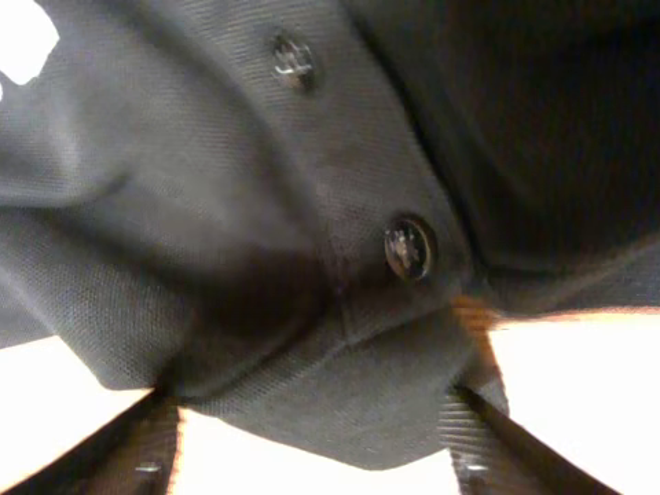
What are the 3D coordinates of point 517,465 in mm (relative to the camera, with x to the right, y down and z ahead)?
(26, 30, 63)

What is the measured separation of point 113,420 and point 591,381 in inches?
4.10

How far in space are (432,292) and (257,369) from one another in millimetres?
39

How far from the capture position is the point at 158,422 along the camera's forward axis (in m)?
0.079

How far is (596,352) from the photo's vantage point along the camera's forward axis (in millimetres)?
104

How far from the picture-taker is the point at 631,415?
0.109 metres

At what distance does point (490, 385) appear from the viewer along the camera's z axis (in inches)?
4.28

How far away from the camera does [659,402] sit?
105 millimetres

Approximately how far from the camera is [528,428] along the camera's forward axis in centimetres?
11.8

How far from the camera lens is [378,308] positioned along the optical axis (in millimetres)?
89

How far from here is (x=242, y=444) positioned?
5.76 inches

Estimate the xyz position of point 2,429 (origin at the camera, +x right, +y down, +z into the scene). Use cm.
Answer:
(-14.5, 8.1, 19.0)

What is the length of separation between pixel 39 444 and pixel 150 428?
0.157 m

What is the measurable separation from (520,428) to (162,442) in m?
0.062

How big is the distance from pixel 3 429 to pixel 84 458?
17.7 cm

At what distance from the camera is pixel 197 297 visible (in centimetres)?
9.4

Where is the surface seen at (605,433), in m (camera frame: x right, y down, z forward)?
(0.068, 0.046, 0.113)

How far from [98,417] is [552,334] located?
0.515 ft
